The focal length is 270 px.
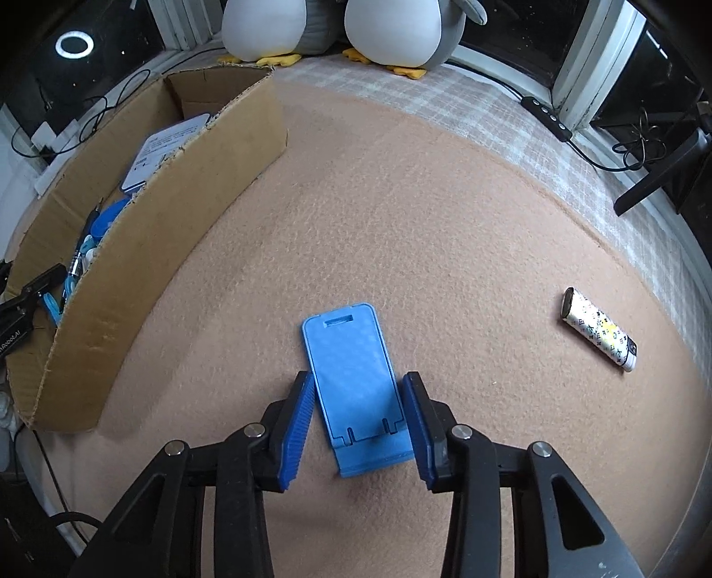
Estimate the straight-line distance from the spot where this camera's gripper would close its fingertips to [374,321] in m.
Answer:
0.03

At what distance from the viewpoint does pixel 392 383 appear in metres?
0.12

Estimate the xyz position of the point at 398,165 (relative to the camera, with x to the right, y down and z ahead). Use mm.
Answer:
(27, -95, 163)

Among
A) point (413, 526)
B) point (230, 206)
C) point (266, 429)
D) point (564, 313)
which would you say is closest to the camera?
point (266, 429)

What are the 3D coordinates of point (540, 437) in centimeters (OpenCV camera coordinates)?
(10.1, 7.1, 11.4)

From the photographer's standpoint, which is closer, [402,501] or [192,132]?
[402,501]

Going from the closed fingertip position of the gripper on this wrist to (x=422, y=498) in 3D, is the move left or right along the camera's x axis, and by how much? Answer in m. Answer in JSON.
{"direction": "right", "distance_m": 0.031}

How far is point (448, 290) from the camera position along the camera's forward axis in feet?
0.45

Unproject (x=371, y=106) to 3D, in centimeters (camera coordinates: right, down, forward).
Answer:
(1.2, -17.1, 18.5)

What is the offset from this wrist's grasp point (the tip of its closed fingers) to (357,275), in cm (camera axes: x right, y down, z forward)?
(-0.1, -5.4, 1.1)

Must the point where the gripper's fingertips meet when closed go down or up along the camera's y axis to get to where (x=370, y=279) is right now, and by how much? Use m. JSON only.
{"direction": "up", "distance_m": 0.051}

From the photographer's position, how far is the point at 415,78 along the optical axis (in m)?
0.21

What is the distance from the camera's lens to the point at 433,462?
67mm

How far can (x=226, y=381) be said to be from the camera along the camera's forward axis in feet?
0.41

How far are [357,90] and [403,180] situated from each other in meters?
0.13

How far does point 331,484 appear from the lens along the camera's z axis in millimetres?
111

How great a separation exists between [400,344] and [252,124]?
0.468 feet

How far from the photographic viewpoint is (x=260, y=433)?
7.5cm

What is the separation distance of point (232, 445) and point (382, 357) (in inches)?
3.02

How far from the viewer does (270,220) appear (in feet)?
0.49

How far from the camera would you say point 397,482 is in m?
0.11

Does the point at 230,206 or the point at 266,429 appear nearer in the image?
the point at 266,429

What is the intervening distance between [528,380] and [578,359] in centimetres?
4.4

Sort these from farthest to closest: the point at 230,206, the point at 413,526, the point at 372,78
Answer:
the point at 372,78 > the point at 230,206 > the point at 413,526

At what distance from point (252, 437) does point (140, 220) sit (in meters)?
0.10

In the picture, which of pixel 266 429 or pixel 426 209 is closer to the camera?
pixel 266 429

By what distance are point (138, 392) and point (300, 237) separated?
137 mm
